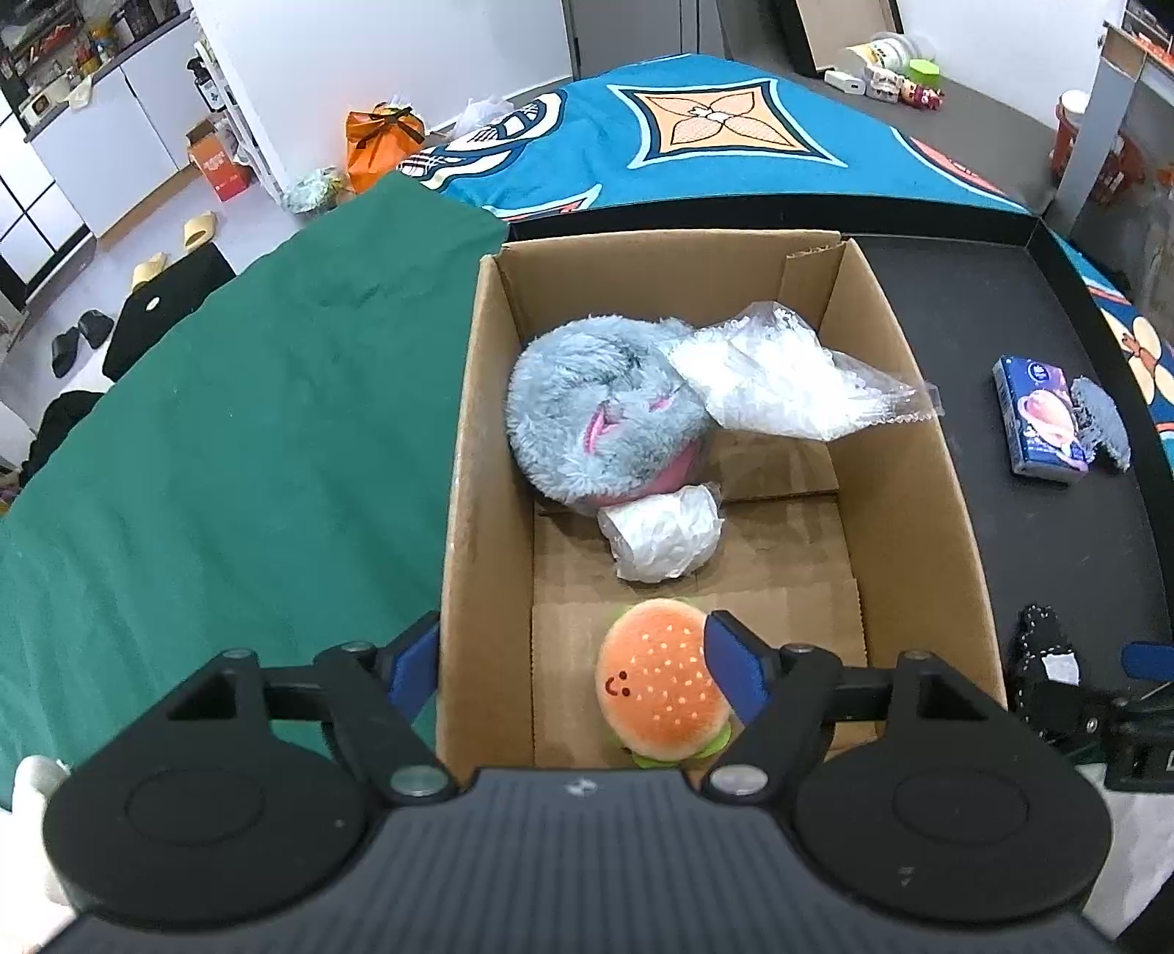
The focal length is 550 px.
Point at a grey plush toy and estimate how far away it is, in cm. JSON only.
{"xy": [605, 425], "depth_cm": 20.0}
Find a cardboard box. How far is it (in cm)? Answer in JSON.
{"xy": [230, 180], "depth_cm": 136.8}
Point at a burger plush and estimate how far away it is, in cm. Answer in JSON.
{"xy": [662, 704], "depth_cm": 17.6}
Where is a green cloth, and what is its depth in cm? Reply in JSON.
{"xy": [254, 492], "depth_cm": 29.8}
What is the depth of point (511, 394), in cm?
20.6
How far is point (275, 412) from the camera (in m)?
0.325
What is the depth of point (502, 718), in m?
0.170
